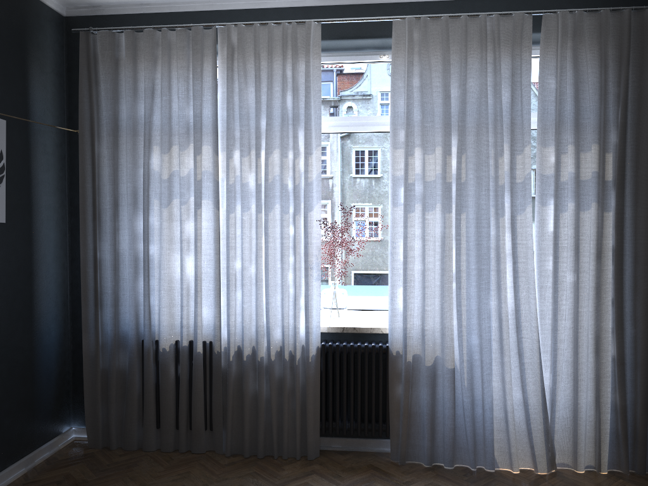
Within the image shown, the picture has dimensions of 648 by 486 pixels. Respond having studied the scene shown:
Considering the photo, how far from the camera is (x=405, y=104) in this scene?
136 inches

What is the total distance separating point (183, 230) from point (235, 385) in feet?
3.51

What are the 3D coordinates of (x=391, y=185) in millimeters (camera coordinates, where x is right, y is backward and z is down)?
(422, -3510, -414)

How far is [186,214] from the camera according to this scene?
12.0 feet

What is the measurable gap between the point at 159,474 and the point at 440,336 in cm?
191

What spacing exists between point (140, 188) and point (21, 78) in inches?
36.9

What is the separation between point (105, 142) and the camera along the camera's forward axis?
3675mm

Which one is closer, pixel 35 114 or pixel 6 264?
pixel 6 264

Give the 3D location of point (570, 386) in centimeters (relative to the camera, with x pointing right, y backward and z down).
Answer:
(151, -344, 82)

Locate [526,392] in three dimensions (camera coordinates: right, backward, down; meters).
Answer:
(1.22, -3.38, 0.84)

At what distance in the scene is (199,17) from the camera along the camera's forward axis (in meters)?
3.77

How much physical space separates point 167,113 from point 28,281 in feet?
4.48

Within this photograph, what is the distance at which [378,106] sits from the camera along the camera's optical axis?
153 inches

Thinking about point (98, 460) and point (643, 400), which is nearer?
point (643, 400)

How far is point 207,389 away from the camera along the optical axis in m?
3.72

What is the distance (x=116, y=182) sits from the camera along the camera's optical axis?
146 inches

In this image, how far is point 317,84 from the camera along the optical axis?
3.54 metres

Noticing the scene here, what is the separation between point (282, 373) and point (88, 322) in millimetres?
1352

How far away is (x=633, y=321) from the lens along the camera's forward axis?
3.39 meters

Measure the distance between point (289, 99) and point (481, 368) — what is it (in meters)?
2.06
